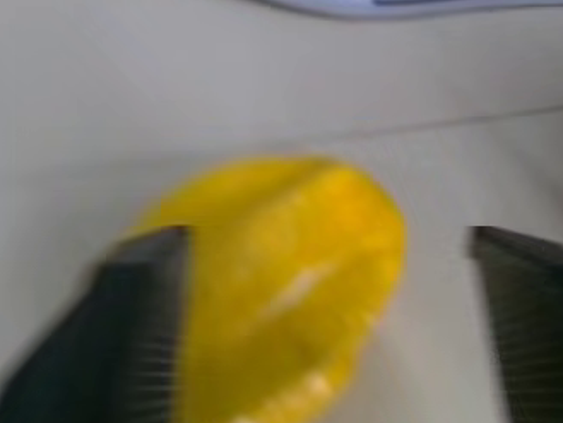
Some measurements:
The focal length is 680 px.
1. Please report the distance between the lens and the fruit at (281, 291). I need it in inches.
6.4 in.
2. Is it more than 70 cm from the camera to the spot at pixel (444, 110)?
No.
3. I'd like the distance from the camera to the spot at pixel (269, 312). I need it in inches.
6.3 in.
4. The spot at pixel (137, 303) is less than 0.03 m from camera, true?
No.
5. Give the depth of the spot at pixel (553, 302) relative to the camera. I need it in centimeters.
7.8 cm.
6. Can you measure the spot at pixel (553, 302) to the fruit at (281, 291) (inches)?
3.6 in.
